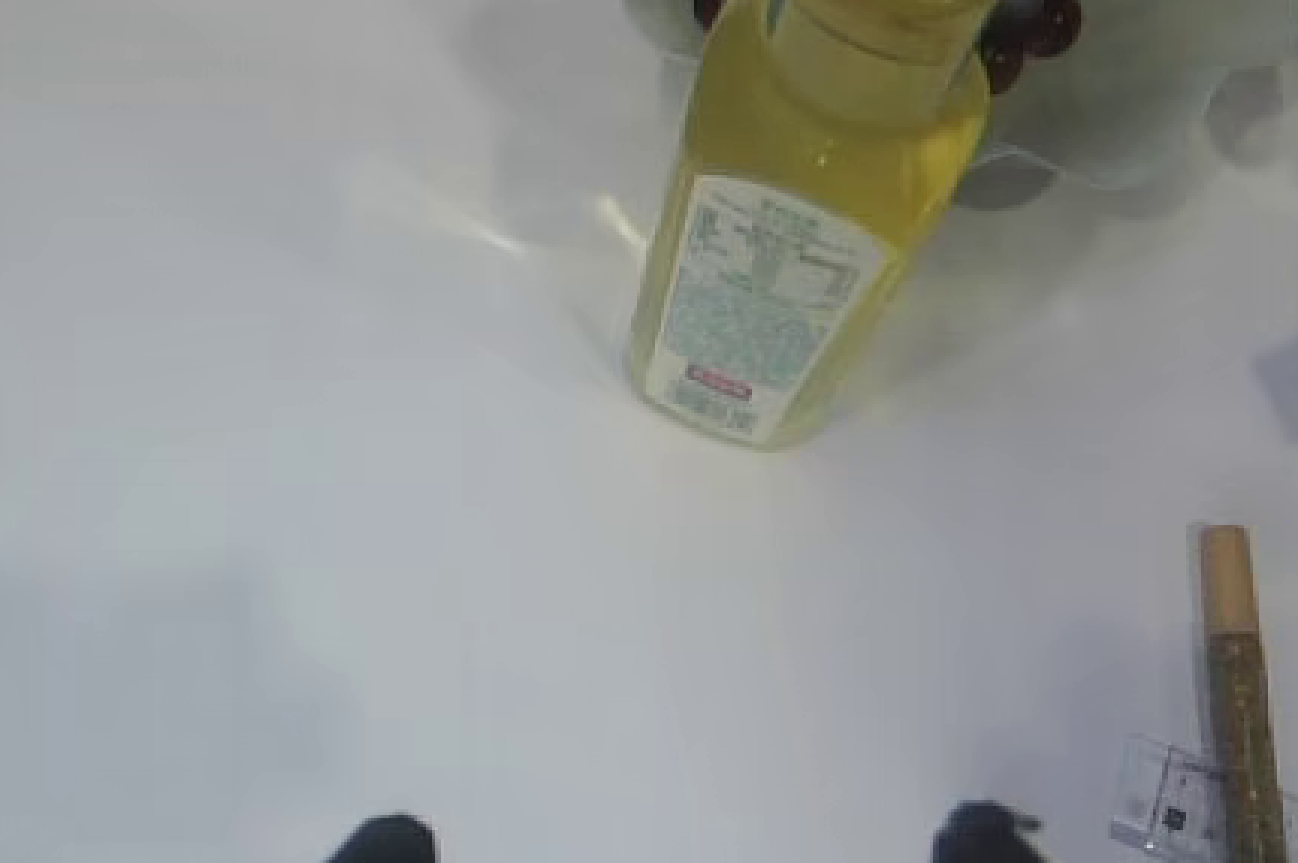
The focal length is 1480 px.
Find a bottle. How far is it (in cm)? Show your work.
Location: (840, 104)
Endpoints: (697, 82), (965, 166)
Size in pixels = √((965 − 697)² + (166 − 82)²) = 281 px
Physical size ≈ 5.8 cm
Distance = focal length × physical size / size in pixels = 1480 × 5.8 / 281 = 30.5 cm
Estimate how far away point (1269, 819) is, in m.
0.398
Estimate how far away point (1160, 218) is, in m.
0.472
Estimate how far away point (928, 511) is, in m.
0.427
